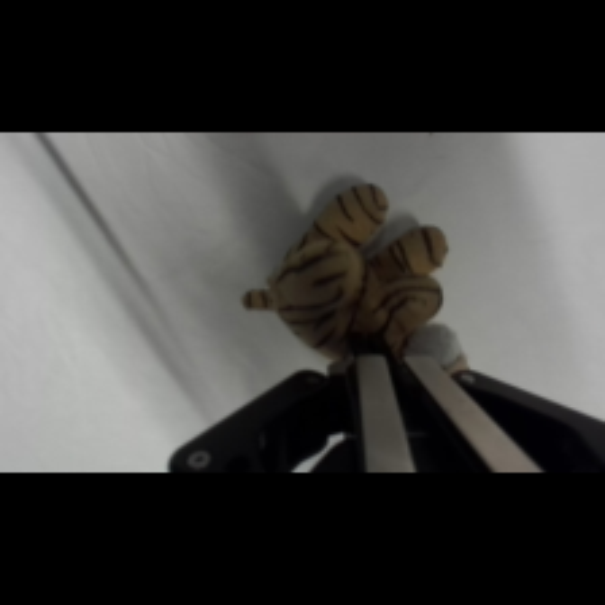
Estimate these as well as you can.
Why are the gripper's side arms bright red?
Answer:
They aren't red; the gripper's side arms are black.
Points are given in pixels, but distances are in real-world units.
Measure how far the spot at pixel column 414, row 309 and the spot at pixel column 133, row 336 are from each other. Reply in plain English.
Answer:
roughly 17.3 cm
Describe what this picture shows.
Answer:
A robot gripper with black arms and metallic fingers is at a striped tan plush tiger lying on a pale surface.
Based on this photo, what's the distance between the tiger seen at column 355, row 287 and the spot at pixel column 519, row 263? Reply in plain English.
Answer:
approx 13.0 cm
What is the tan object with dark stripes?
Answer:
It is a plush toy tiger.
